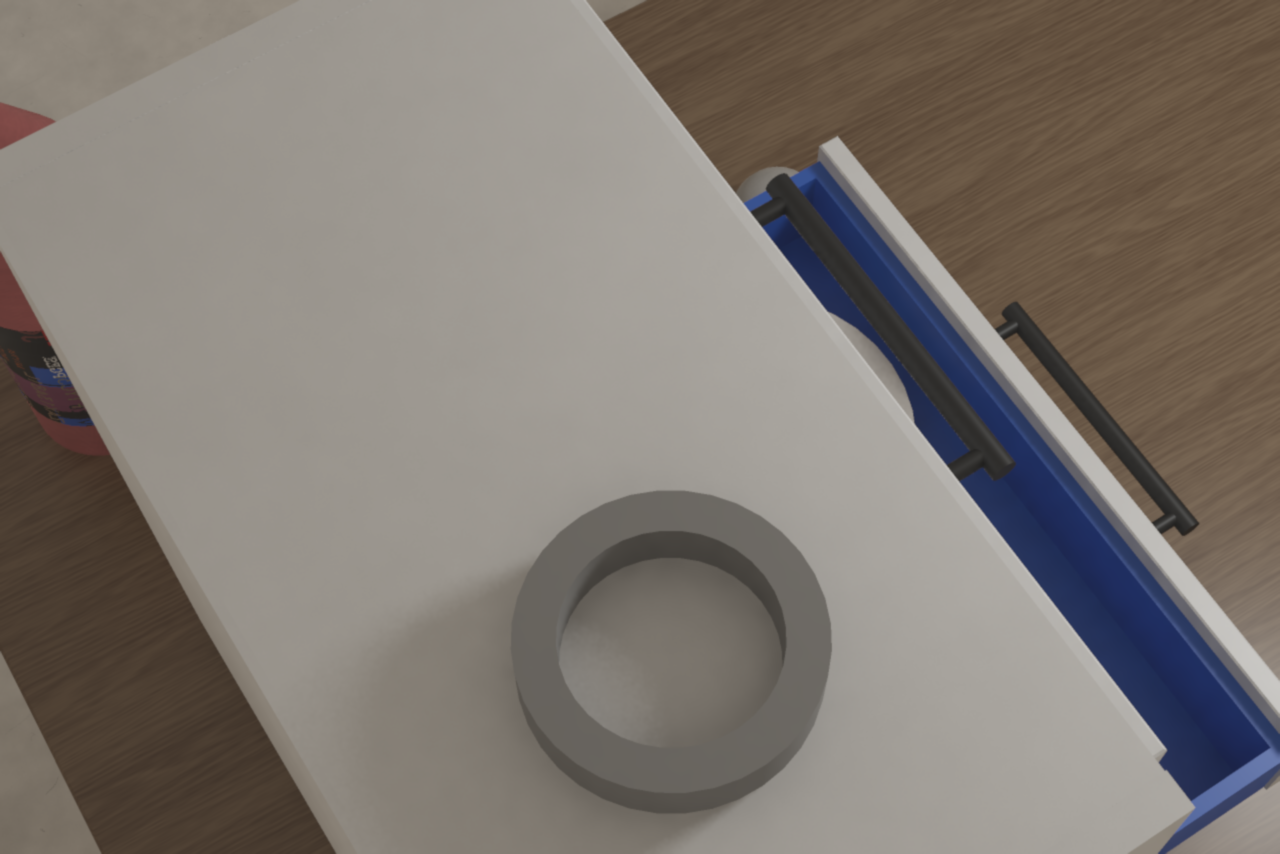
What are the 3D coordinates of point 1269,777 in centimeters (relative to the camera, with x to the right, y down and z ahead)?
(30.9, 17.2, 104.0)

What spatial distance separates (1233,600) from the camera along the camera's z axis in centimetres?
122.1

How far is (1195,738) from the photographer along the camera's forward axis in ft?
3.52

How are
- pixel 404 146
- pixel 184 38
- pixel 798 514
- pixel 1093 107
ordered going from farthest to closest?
pixel 184 38 → pixel 1093 107 → pixel 404 146 → pixel 798 514

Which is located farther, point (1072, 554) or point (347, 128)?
point (1072, 554)

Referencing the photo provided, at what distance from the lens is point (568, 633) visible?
0.72 metres

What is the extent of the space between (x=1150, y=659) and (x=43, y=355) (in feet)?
2.00

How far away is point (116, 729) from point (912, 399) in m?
0.48

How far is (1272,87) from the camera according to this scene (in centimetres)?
137.7

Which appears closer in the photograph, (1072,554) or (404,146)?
(404,146)

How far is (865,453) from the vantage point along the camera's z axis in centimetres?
75.3

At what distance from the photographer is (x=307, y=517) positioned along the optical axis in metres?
0.74

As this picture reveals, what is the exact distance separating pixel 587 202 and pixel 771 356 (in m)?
0.09

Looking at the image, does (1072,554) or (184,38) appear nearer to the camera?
(1072,554)

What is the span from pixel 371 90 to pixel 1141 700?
52.0 centimetres

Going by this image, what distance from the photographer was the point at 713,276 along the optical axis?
785mm

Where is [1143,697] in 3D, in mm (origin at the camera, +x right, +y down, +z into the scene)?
(257, 138, 1083)

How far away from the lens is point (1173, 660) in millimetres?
1062

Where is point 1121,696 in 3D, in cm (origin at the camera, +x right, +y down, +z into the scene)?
(16.6, 9.3, 73.1)

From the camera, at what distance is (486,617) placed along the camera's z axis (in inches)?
28.61

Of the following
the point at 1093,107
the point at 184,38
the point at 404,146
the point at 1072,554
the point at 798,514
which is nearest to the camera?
the point at 798,514

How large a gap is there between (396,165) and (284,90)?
0.06m

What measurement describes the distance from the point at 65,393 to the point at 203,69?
16.29 inches
